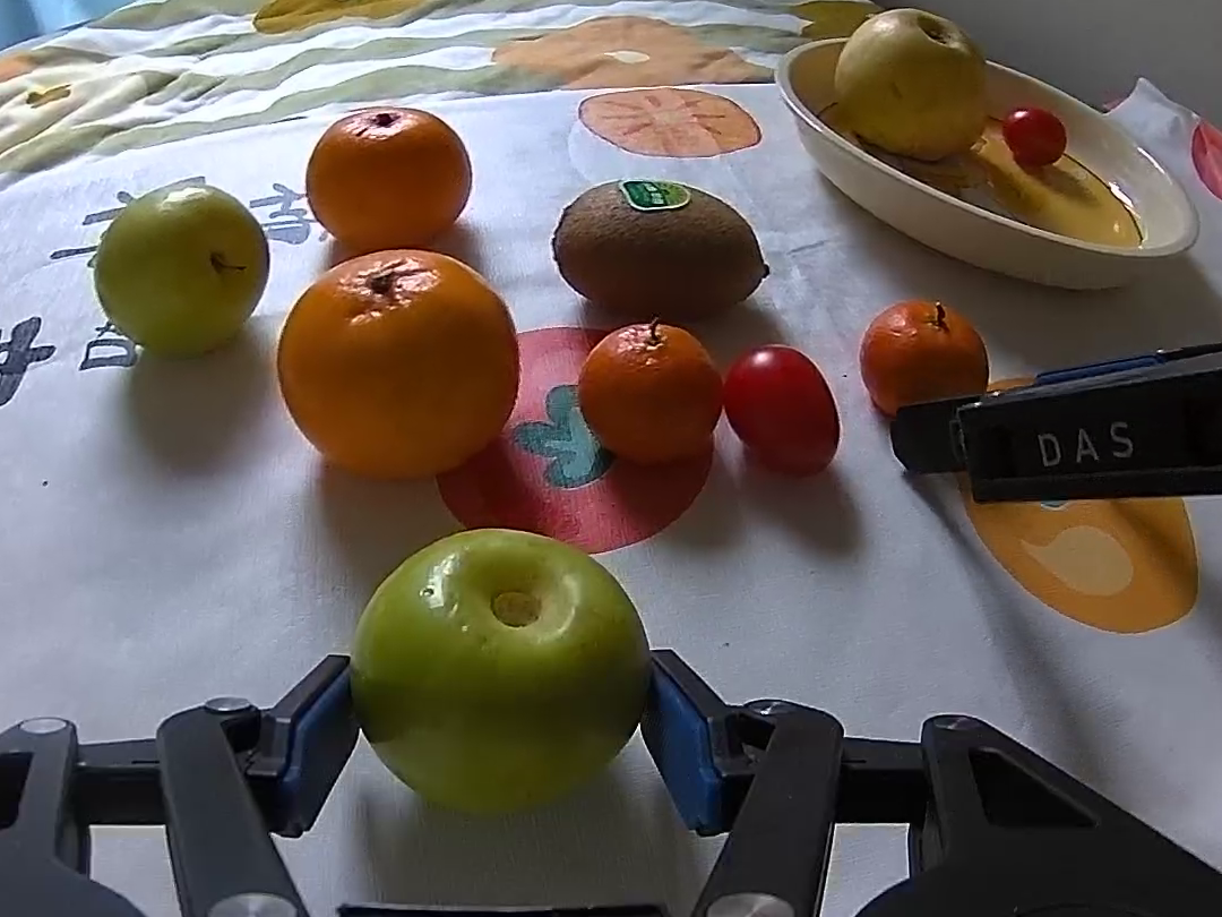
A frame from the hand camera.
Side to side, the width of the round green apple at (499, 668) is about 5 centimetres.
